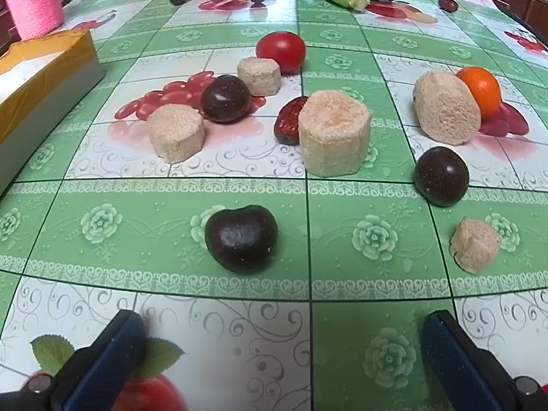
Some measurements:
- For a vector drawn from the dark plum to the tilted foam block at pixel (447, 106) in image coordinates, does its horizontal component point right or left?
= right
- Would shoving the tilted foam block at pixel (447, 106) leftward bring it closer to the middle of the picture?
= yes
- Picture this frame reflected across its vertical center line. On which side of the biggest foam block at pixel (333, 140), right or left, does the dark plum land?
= right
